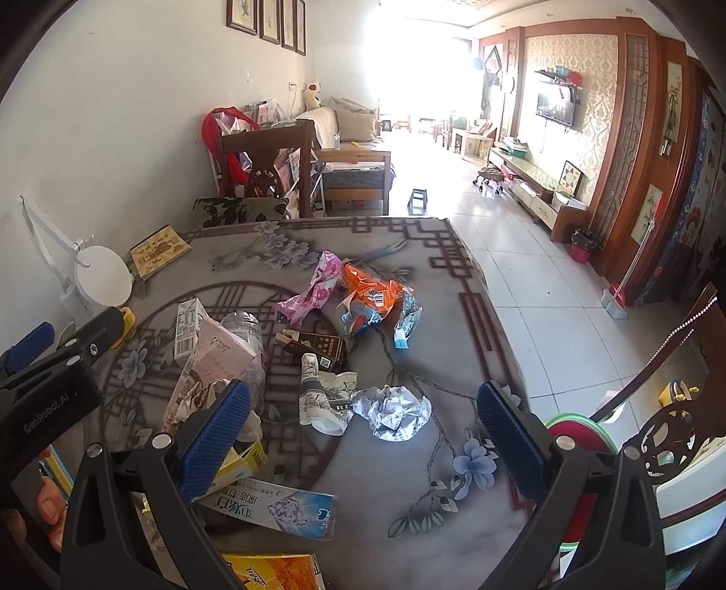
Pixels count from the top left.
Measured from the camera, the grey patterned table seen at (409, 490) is 234 millimetres away.
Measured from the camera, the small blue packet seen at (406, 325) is 360 millimetres away.
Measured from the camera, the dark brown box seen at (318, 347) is 337 millimetres away.
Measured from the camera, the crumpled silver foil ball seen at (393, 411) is 250 millimetres away.
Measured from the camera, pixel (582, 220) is 1894 millimetres away.
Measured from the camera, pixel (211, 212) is 766 millimetres away.
